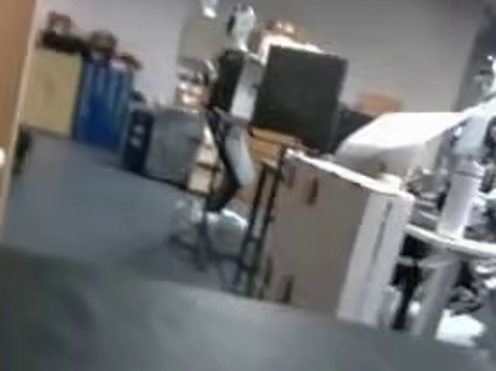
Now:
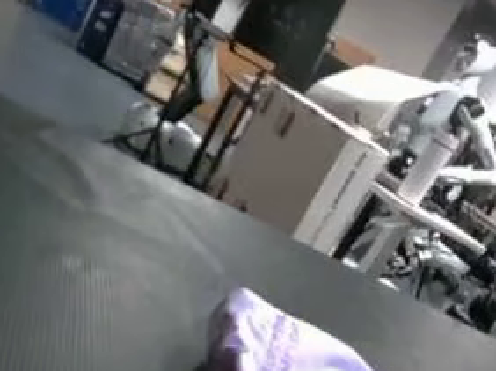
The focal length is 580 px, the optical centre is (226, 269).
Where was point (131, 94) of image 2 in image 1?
[175, 195]
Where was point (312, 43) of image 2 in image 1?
[324, 109]
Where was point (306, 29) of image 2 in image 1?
[315, 98]
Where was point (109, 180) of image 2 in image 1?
[109, 304]
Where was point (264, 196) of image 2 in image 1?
[306, 266]
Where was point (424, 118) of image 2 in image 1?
[458, 148]
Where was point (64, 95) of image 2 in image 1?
[114, 212]
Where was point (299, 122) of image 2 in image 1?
[324, 187]
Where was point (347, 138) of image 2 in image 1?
[369, 192]
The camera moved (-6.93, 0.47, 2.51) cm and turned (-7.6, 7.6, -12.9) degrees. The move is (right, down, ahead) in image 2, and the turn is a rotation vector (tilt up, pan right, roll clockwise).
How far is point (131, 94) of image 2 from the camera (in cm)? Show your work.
Match in image 1: (175, 195)
Lens distortion: small
Corrected for the turn = (175, 195) rotated by (7.6, -7.6, 12.9) degrees = (122, 94)
Disparity in x = 122 - 131 = -9 px, too small to triangulate
Estimated depth ≈ 543.4 cm
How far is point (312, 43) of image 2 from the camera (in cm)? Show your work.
Match in image 1: (324, 109)
Lens distortion: small
Corrected for the turn = (324, 109) rotated by (7.6, -7.6, 12.9) degrees = (292, 45)
Disparity in x = 292 - 312 = -20 px
Pixels from centre = 292 - 226 = 66 px
Depth = (focal length × move right - pixels from centre × move ahead) / disparity = (580 × (-6.93) - 66 × 2.51) / (-20) = (-4019.4 - 165.66) / (-20) = -4185.06 / (-20) = 209.3 cm
